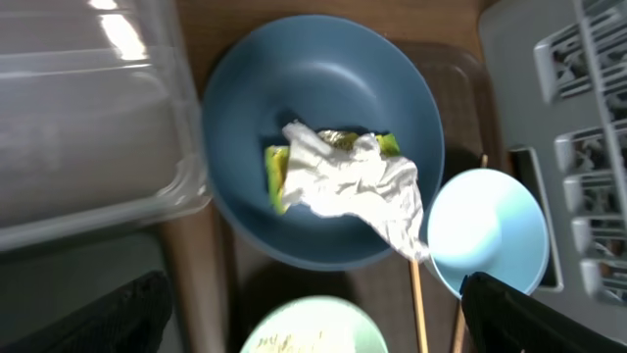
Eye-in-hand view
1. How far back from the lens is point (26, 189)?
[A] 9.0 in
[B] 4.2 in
A
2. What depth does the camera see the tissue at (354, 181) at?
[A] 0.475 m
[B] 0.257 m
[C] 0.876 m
B
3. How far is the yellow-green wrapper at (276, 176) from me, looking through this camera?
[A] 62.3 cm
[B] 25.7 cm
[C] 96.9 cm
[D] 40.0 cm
B
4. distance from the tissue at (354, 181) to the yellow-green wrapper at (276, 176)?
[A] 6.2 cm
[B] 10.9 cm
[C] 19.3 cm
A
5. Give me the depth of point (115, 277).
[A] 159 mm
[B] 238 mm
B
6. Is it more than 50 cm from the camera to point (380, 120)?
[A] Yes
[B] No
B
